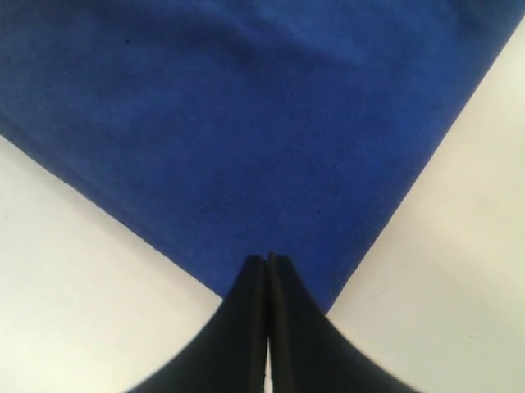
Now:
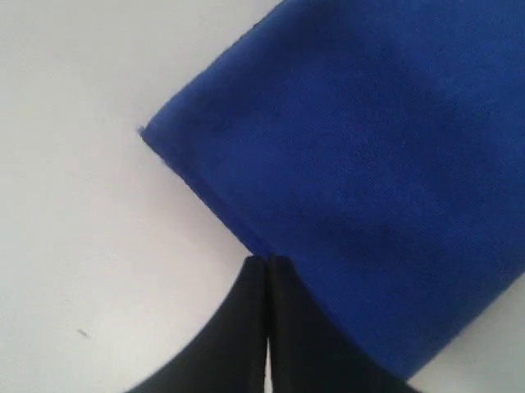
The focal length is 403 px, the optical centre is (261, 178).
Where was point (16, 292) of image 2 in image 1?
out of view
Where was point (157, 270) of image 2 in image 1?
out of view
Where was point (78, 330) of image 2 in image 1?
out of view
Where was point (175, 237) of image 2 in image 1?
out of view
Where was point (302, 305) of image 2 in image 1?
on the gripper
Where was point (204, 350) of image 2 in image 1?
on the gripper
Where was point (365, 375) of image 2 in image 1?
on the gripper
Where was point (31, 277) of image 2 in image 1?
out of view
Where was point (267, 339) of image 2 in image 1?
on the gripper
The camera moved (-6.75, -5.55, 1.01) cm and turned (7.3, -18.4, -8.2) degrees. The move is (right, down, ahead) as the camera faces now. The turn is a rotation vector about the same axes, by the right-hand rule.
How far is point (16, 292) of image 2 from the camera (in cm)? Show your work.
Match in image 1: out of view, so can't triangulate
Estimated depth ≈ 21.1 cm
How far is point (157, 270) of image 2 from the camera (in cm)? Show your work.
Match in image 1: out of view, so can't triangulate
Estimated depth ≈ 20.8 cm
